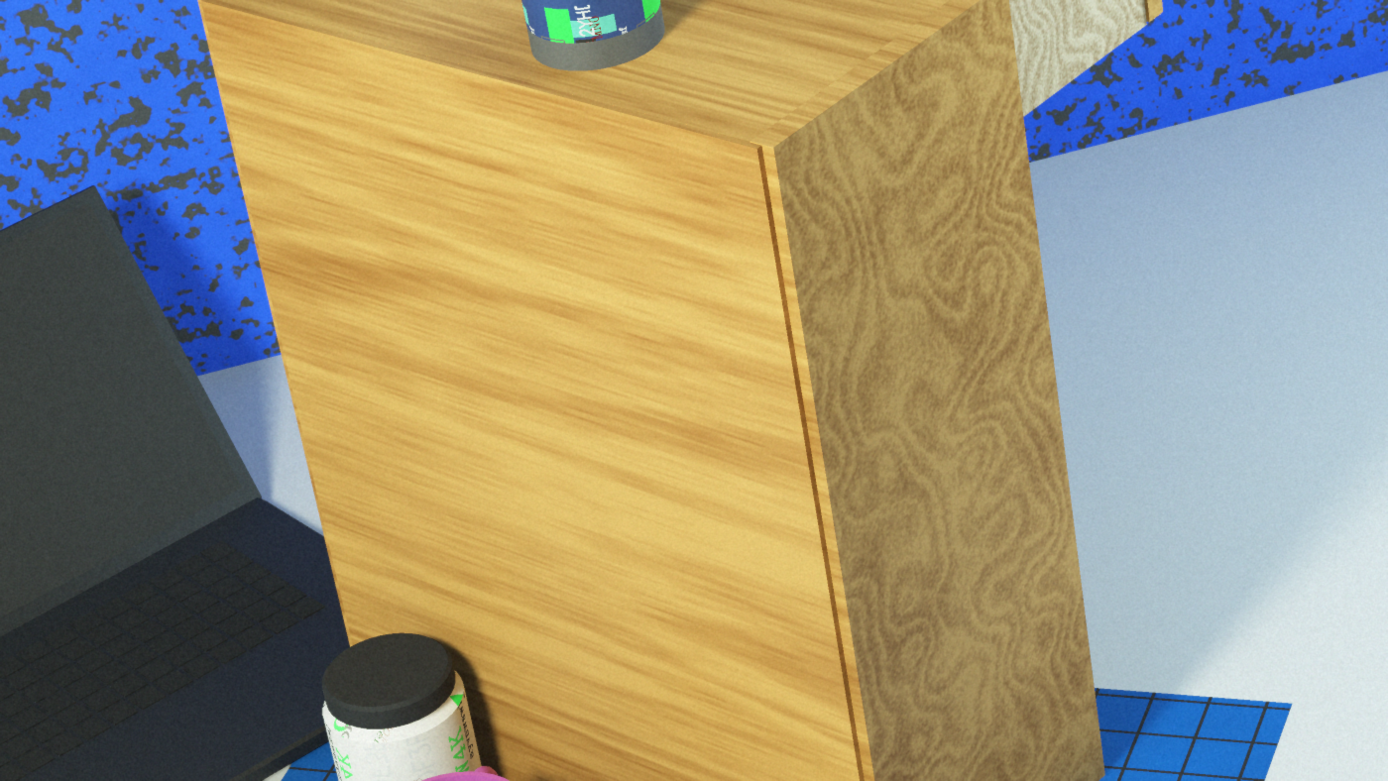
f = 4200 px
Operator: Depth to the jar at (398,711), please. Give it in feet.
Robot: Approximately 7.2 ft.
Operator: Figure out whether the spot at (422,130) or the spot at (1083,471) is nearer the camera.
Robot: The spot at (422,130).
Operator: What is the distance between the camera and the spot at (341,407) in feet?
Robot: Approximately 7.3 ft.
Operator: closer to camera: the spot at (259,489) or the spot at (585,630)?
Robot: The spot at (585,630).
